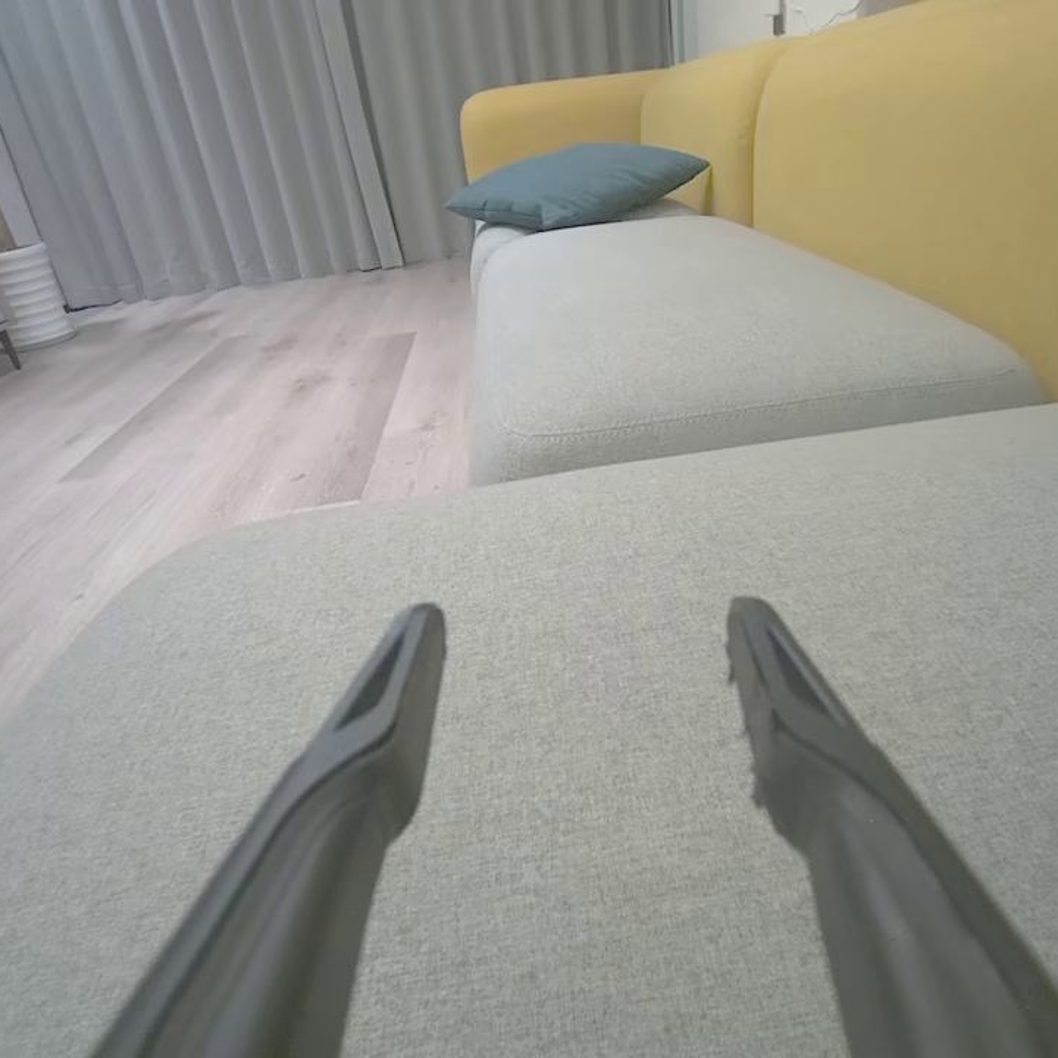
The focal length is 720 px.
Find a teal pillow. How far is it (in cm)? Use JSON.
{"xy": [565, 188], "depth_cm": 158.1}
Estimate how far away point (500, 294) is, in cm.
110.9
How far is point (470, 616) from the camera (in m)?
0.347
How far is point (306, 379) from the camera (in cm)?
202.0
